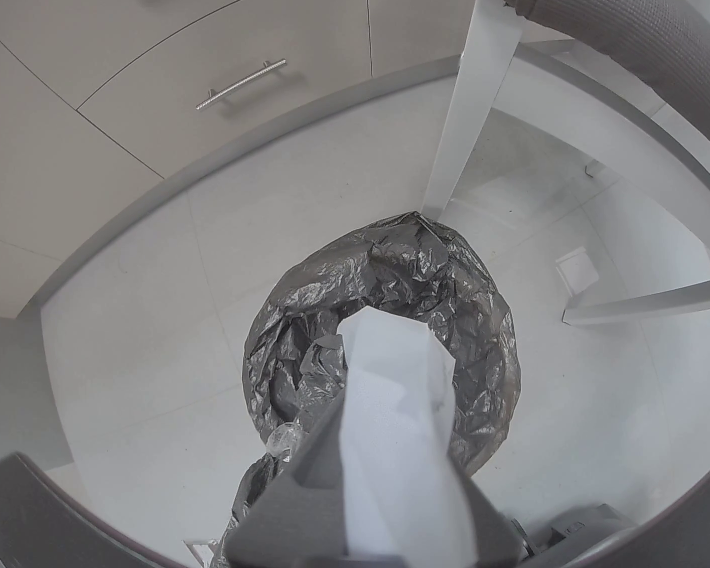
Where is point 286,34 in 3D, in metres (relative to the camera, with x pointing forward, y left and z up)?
(0.268, 0.106, 0.357)

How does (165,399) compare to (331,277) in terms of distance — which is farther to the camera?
(165,399)

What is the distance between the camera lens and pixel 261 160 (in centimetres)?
53.2

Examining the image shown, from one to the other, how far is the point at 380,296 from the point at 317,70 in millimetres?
396

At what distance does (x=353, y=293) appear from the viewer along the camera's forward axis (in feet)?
0.691

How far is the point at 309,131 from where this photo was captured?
531mm

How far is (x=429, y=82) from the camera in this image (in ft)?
1.718

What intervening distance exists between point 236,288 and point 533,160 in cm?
70.7

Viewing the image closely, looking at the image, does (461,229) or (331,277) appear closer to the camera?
(331,277)

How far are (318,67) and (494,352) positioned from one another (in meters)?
0.485

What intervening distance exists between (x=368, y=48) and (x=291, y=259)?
413mm

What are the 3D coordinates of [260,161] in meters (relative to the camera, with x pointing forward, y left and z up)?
(0.532, 0.220, 0.275)

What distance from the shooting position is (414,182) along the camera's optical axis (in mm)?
490

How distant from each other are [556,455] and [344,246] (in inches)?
22.86

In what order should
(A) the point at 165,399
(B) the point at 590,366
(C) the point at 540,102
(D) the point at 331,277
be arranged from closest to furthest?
(C) the point at 540,102 < (D) the point at 331,277 < (B) the point at 590,366 < (A) the point at 165,399

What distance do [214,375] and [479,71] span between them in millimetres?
590

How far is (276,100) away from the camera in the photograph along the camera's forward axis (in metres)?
0.379

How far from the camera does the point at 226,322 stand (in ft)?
1.595

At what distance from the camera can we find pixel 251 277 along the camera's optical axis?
19.47 inches

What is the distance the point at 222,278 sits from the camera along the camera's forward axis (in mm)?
501

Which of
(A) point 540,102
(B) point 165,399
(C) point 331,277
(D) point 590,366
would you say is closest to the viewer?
(A) point 540,102

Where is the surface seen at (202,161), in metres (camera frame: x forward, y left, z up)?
(0.492, 0.346, 0.265)

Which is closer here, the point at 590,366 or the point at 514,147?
the point at 590,366
